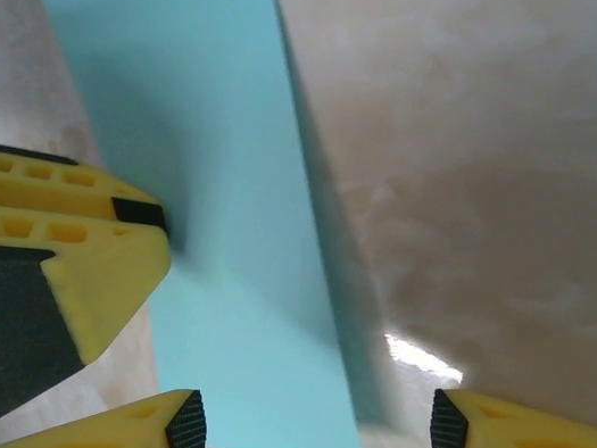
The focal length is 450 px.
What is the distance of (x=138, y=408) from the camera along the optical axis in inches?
3.17

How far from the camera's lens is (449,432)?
0.261 feet

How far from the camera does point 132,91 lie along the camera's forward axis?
0.529ft

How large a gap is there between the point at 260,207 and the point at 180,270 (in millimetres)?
49

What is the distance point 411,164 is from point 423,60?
2.1cm

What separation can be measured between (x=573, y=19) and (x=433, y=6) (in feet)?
0.08

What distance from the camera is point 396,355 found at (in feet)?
0.34

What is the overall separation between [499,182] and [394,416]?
6.1 centimetres

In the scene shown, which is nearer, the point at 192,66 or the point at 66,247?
the point at 66,247

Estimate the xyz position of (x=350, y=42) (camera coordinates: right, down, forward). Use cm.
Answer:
(1.2, -4.0, 10.0)

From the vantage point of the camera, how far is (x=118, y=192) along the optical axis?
0.15 metres

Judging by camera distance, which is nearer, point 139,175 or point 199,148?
point 199,148

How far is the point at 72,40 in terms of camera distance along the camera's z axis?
0.608 ft

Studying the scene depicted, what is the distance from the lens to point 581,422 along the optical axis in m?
0.08

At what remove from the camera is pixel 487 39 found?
81mm

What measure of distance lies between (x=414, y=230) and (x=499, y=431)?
1.68 inches

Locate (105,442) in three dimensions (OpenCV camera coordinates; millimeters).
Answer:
(-31, 35, 70)

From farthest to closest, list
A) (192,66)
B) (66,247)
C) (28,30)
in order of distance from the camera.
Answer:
(28,30)
(192,66)
(66,247)

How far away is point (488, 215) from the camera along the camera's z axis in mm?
85

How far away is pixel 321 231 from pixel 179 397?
0.167 feet

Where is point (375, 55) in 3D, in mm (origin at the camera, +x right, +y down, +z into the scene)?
(17, -36, 96)

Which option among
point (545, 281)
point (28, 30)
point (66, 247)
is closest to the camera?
point (545, 281)

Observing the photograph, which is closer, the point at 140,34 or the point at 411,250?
the point at 411,250
